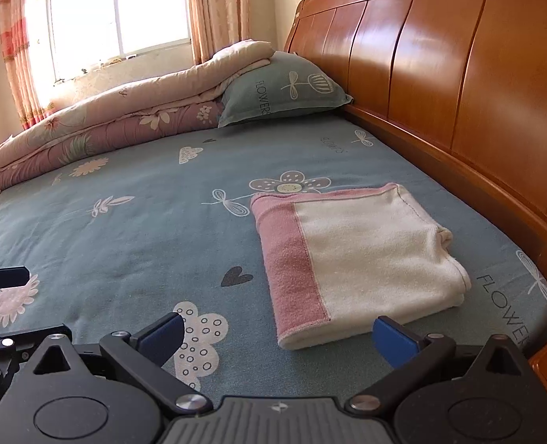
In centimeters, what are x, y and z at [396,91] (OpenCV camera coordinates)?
(31.5, -34.8, 66.7)

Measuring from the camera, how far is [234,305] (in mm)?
339

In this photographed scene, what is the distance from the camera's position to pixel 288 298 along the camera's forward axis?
0.294 metres

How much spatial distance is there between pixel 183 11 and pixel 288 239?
2679 millimetres

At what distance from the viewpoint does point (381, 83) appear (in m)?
0.732

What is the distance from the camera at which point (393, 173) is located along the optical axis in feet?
1.940

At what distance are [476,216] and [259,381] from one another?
0.454 m

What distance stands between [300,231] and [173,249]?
207 mm

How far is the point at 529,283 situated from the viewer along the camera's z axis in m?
0.297

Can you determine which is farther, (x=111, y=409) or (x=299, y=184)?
(x=299, y=184)

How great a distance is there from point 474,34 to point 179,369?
73.3 centimetres

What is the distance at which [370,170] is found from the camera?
61.1 cm

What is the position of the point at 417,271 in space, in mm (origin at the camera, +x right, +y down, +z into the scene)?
(155, 52, 288)

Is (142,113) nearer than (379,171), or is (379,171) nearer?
(379,171)

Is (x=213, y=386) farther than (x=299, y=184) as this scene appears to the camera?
No

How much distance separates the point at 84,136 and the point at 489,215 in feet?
4.125

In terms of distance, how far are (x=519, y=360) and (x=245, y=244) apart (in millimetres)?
395

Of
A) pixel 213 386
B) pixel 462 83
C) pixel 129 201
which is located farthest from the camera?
pixel 129 201

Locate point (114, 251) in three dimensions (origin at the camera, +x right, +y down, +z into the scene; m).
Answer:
(-0.272, 0.046, 0.451)

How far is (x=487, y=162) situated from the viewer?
0.424m

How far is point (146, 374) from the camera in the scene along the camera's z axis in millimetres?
62

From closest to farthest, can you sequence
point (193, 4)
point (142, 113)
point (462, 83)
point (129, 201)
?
point (462, 83) → point (129, 201) → point (142, 113) → point (193, 4)

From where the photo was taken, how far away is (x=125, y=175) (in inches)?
28.70
